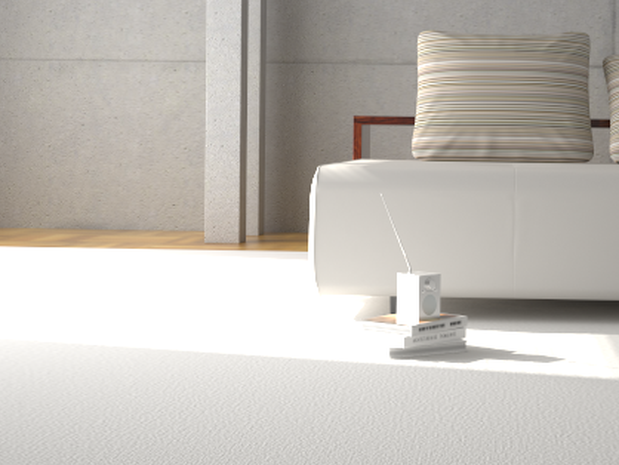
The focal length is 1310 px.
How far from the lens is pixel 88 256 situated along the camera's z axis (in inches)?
265

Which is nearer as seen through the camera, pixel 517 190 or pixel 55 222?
pixel 517 190

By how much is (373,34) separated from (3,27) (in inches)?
94.2

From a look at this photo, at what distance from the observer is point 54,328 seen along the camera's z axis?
4299 millimetres

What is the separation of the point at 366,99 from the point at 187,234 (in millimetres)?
1409

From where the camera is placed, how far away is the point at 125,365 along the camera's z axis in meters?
3.61

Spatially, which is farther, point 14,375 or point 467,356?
point 467,356

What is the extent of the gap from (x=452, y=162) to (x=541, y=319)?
3.83 ft

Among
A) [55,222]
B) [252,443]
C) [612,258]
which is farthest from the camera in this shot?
[55,222]

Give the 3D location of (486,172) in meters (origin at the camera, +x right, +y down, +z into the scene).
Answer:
(0.60, -0.20, 4.38)

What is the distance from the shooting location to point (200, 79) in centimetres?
852

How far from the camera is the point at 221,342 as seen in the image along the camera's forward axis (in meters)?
3.99

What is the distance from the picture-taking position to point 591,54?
26.7 ft

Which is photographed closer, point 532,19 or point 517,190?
point 517,190

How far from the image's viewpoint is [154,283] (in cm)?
555

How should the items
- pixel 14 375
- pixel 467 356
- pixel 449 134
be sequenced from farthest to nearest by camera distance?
pixel 449 134, pixel 467 356, pixel 14 375

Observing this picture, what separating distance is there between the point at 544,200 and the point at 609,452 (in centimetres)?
183

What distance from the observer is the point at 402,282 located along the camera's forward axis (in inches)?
149

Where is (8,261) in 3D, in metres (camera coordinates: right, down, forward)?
(-1.43, 0.13, 6.49)

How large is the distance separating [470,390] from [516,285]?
1.18 metres

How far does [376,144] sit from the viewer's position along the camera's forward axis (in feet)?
27.5

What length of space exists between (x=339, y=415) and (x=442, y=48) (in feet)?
10.5

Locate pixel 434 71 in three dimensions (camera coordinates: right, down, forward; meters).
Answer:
(0.56, -0.72, 5.80)
